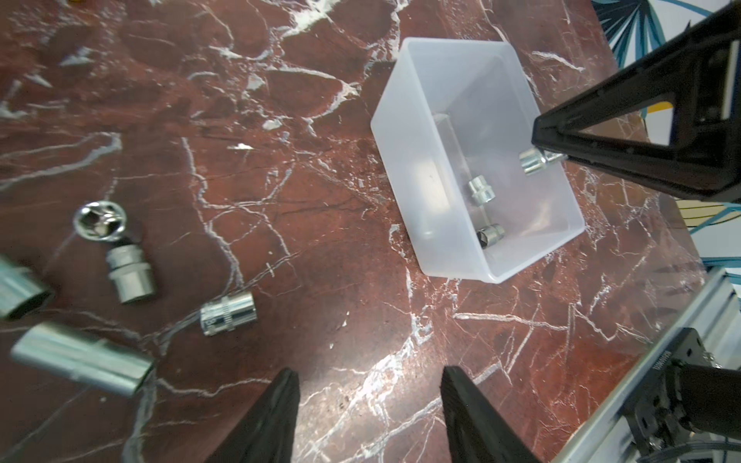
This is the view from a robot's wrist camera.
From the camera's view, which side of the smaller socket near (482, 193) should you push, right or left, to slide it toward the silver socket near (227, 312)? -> right
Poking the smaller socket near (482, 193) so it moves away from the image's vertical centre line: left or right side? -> left
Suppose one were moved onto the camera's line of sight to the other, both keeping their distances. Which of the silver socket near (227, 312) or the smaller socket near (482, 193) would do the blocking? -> the silver socket
